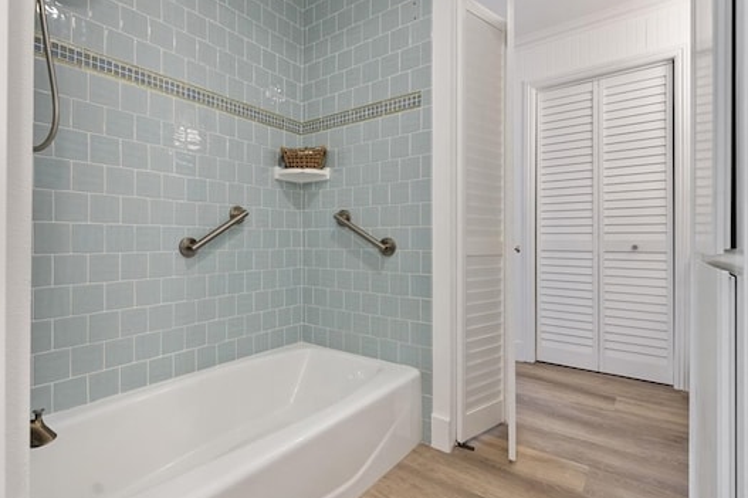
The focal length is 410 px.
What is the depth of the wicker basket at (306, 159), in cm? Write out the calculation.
Edge pixels: (278, 157), (327, 157)
True size ≈ 27.2 cm
Apparent size = 327 - 278 = 49 px
Depth = focal length · true size / apparent size = 410 · 27.2 / 49 = 227.6 cm
